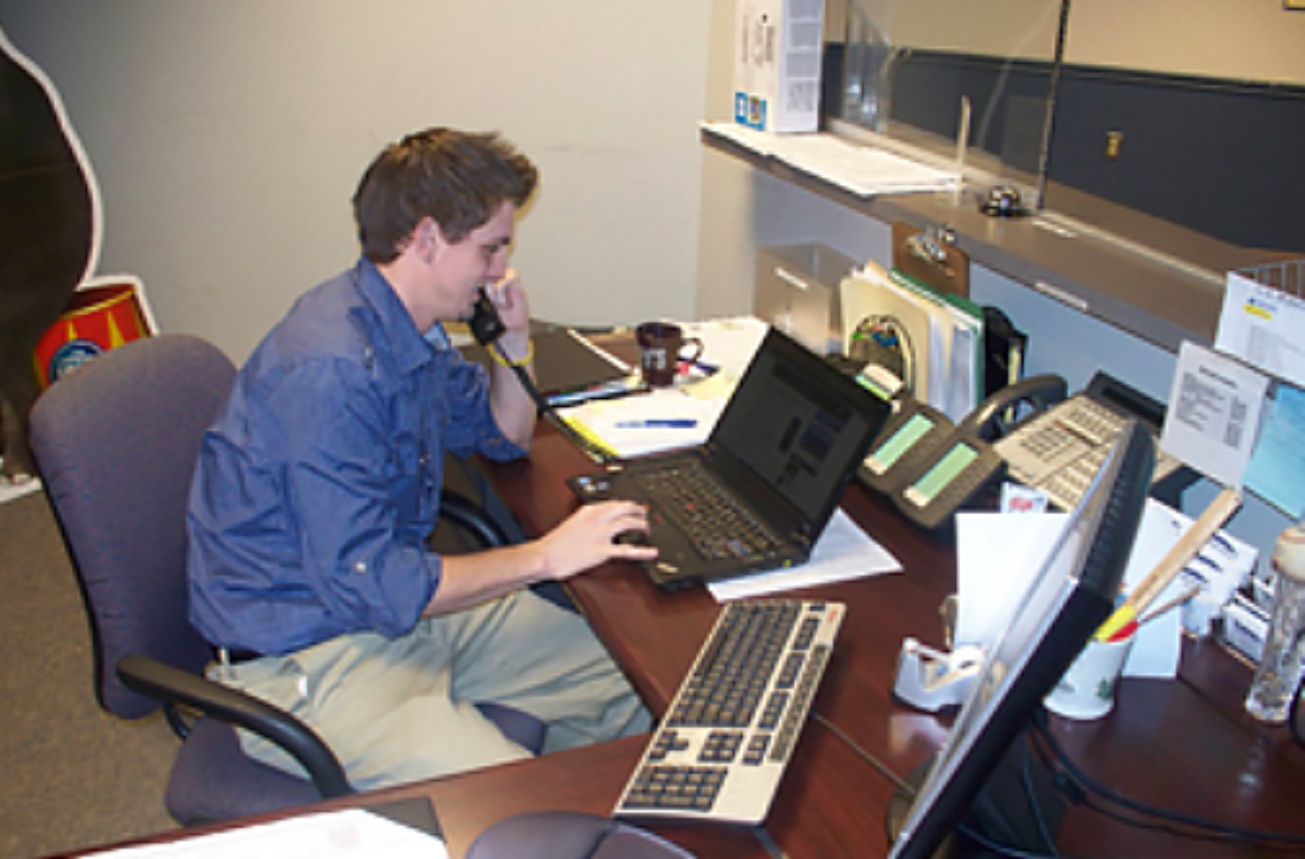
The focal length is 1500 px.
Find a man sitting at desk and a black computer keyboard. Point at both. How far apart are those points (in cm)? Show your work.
Man sitting at desk: at (375, 496), depth ≈ 215.7 cm
Black computer keyboard: at (736, 715), depth ≈ 185.2 cm
Offset in the image plane ≈ 56.4 cm
Depth offset = 215.7 - 185.2 = 30.5 cm
Distance = √(offset in the image plane² + depth offset²) = √(56.4² + 30.5²) = 64.1 cm
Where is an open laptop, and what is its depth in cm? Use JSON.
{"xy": [751, 470], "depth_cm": 235.5}
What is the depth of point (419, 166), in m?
2.309
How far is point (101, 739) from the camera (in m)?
3.127
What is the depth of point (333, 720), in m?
2.184
